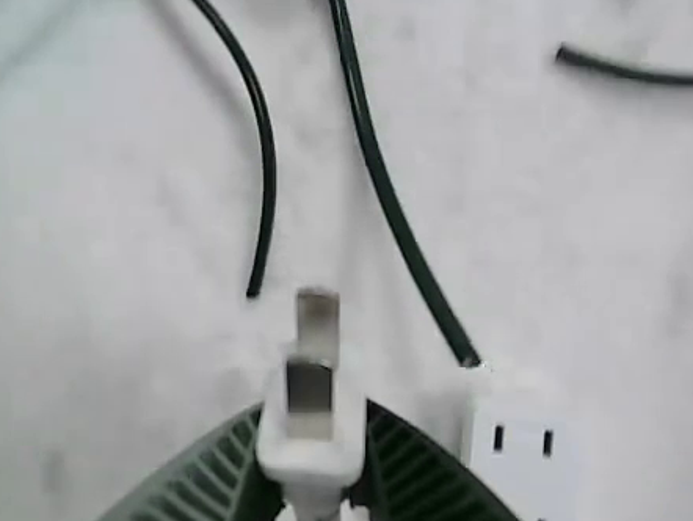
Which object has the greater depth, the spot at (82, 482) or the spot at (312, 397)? the spot at (82, 482)
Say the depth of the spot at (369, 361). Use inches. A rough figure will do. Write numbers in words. eight inches
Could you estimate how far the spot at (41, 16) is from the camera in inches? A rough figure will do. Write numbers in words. nine inches
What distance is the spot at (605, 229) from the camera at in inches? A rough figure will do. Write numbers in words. eight inches
